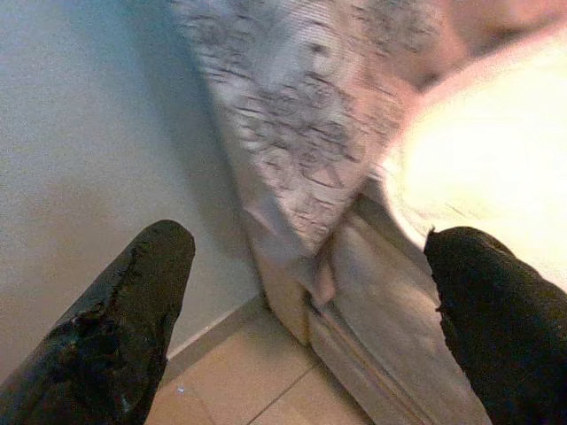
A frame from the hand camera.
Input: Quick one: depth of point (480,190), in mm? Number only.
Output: 336
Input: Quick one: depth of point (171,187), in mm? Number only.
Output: 490
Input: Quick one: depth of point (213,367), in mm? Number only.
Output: 823
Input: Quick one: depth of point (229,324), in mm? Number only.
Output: 836
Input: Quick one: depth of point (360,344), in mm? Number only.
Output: 570
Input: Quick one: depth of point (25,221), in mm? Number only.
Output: 400
